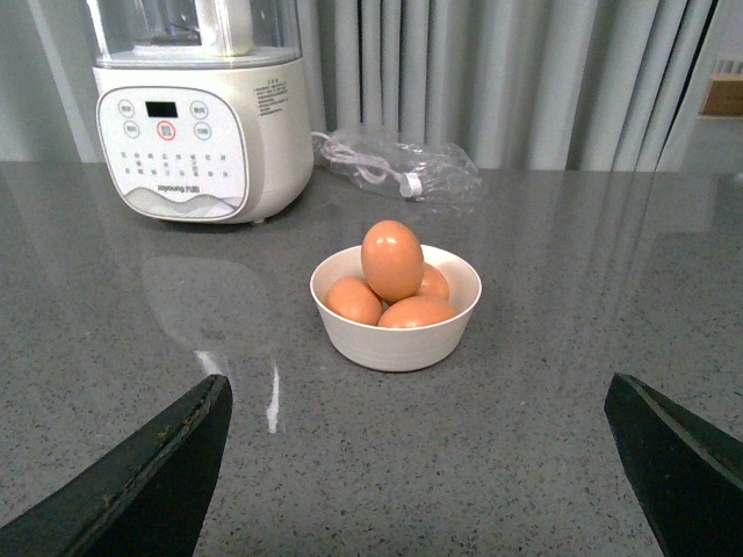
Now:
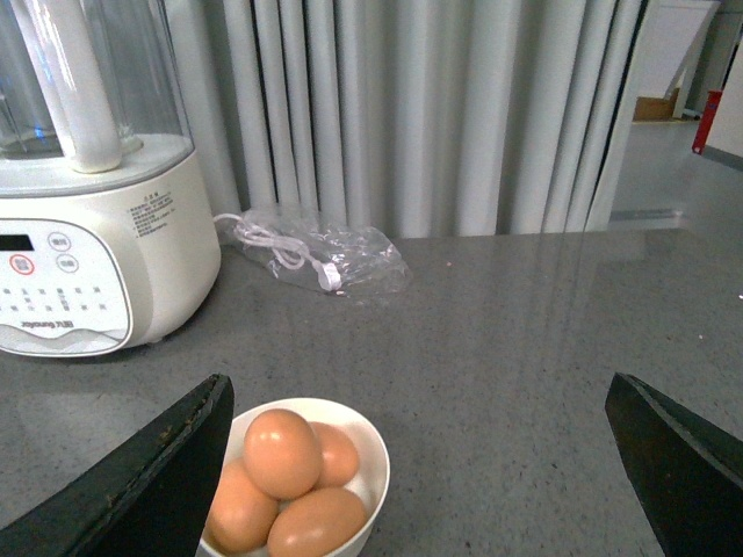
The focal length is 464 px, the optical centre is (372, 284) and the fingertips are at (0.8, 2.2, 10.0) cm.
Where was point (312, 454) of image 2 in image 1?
[418, 265]
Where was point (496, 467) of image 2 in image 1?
[568, 316]
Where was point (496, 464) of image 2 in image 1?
[568, 315]
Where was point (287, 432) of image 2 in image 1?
[401, 239]
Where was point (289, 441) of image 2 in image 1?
[402, 246]
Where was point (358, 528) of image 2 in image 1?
[452, 316]
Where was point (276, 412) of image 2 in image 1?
[391, 223]
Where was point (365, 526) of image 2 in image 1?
[458, 315]
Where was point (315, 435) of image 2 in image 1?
[420, 251]
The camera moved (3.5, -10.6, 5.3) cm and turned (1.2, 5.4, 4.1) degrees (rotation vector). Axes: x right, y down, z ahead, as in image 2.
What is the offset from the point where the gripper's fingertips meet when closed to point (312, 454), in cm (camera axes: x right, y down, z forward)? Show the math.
Same point in image 1: (418, 265)
Lens distortion: small
Without the rotation = (418, 265) rotated by (-1.2, -5.4, -4.1) degrees = (373, 273)
Shift in y = 273 - 454 = -181 px
Pixels from centre = 273 - 284 = -11 px
Depth = (focal length * move down - pixels from centre * move ahead) / shift = (464 * (-10.6) - (-11) * 5.3) / (-181) = (-4918.4 - (-58.3)) / (-181) = -4860.1 / (-181) = 26.9 cm
Right of the camera = (x - centre x) * depth / focal length = (312 - 372) * 26.9 / 464 = -3.5 cm
Down from the camera = (y - centre y) * depth / focal length = (454 - 284) * 26.9 / 464 = 9.9 cm
Offset = (right, down, depth) - fingertips = (-3.5, 9.9, 26.9) - (0.8, 2.2, 10.0) = (-4.3, 7.7, 16.9) cm
Would the fingertips close on that exact spot? no
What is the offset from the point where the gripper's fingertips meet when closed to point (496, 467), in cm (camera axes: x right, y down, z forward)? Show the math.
Same point in image 1: (568, 316)
Lens distortion: small
Without the rotation = (568, 316) rotated by (-1.2, -5.4, -4.1) degrees = (521, 312)
Shift in y = 312 - 467 = -155 px
Pixels from centre = 312 - 284 = 28 px
Depth = (focal length * move down - pixels from centre * move ahead) / shift = (464 * (-10.6) - 28 * 5.3) / (-155) = (-4918.4 - 148.4) / (-155) = -5066.8 / (-155) = 32.7 cm
Right of the camera = (x - centre x) * depth / focal length = (496 - 372) * 32.7 / 464 = 8.7 cm
Down from the camera = (y - centre y) * depth / focal length = (467 - 284) * 32.7 / 464 = 12.9 cm
Offset = (right, down, depth) - fingertips = (8.7, 12.9, 32.7) - (0.8, 2.2, 10.0) = (7.9, 10.7, 22.7) cm
Would the fingertips close on that exact spot? no
